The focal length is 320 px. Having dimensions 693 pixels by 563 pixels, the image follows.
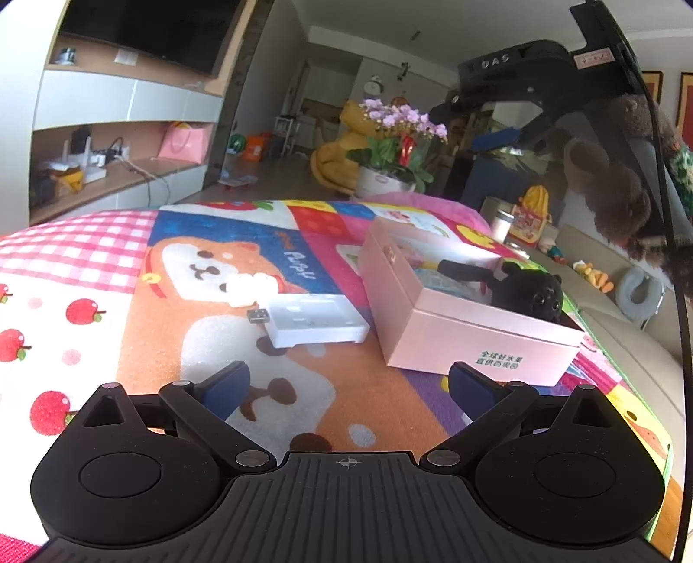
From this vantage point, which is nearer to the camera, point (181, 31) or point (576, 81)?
point (576, 81)

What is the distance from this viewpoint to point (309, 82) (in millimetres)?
5045

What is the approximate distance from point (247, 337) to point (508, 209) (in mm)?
2215

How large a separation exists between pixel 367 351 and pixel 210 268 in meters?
0.162

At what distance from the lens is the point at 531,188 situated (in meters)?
2.152

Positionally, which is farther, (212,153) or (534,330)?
(212,153)

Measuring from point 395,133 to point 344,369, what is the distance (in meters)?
1.262

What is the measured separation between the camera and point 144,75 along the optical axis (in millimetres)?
1151

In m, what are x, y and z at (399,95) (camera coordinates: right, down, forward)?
(0.894, -3.263, 4.803)

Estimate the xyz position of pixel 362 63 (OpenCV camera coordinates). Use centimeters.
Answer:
(25.9, -383.7, 463.0)

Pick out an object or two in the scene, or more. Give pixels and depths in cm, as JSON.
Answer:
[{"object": "small black USB dongle", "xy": [258, 316], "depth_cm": 23.0}, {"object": "white flat case", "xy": [313, 323], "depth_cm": 22.8}, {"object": "open pink box", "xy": [472, 334], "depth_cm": 22.8}, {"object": "black plush toy", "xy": [526, 292], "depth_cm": 26.8}]

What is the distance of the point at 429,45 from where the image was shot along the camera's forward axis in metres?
3.731

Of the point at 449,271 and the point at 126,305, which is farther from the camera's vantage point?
the point at 449,271

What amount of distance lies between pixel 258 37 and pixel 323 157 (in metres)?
1.350

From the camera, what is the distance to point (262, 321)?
0.231 m

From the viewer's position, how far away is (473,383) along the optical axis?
0.110 metres

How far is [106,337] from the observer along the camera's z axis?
0.163 meters

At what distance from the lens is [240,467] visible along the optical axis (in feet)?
0.187
